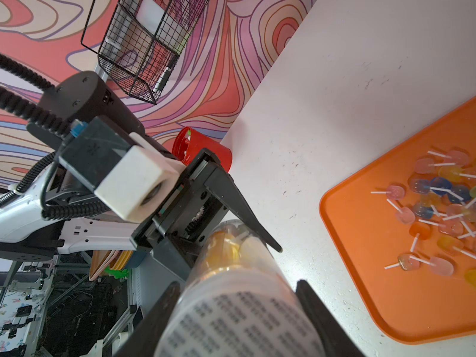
(1) Along the approach direction, how far must the gripper still advance to reach the orange tray @ 424,306 in meters?
Solution: Approximately 0.102 m
(2) Is the orange tray @ 424,306 left or right of the gripper, and by how much in meters?
Solution: Right by 0.237 m
(3) Identify whether the end effector should move up or down in the wrist image to point at the orange tray @ 424,306.
Solution: Down
